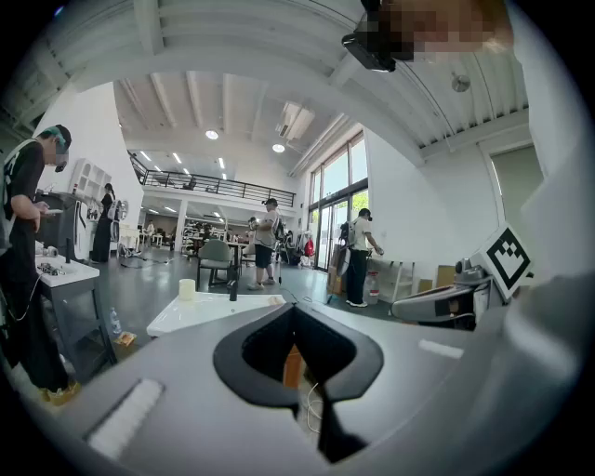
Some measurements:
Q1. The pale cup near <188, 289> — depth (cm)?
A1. About 60.1 cm.

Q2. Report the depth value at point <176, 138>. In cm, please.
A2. About 509.6 cm.

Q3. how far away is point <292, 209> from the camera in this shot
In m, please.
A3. About 7.121 m.

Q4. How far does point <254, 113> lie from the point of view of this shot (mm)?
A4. About 4749 mm.

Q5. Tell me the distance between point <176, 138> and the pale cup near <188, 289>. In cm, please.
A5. About 879.9 cm.

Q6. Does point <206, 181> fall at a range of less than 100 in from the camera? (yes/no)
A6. No.

